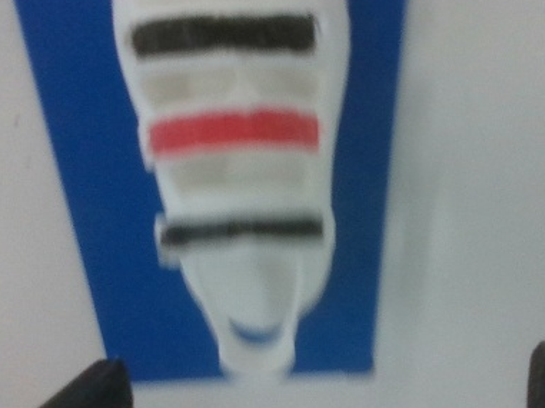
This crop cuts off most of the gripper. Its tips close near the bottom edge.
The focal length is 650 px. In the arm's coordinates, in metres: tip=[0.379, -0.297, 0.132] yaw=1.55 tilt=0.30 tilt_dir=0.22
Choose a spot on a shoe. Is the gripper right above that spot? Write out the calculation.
Shoe: at (235, 165)
Where the gripper would land: (312, 185)
Gap right in the picture ≈ -0.019 m
Gap up in the picture ≈ 0.008 m
Picture right, in the arm's axes = (cos(yaw), sin(yaw)) = (cos(1.55), sin(1.55)) = (0.021, 1.000)
Picture up, in the arm's axes = (-sin(yaw), cos(yaw)) = (-1.000, 0.021)
Move = gap right × picture right + gap up × picture up = -0.019 × (0.021, 1.000) + 0.008 × (-1.000, 0.021) = (-0.008, -0.019) m
New position = tip + move = (0.379, -0.297) + (-0.008, -0.019) = (0.371, -0.316) m
Distance to move = √((-0.008)² + (-0.019)²) = 0.021 m
Lined up (within 0.02 m)? 0.021 ≥ 0.02, so no
